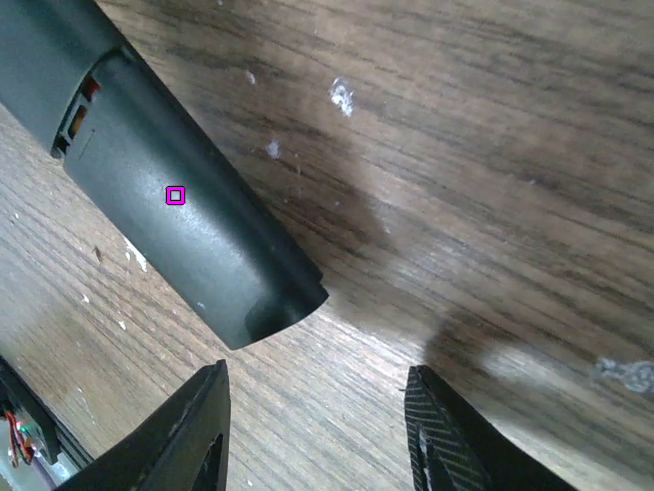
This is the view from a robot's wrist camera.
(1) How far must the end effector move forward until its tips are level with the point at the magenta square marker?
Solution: 8 millimetres
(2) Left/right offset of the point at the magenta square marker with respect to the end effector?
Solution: Left 33 millimetres
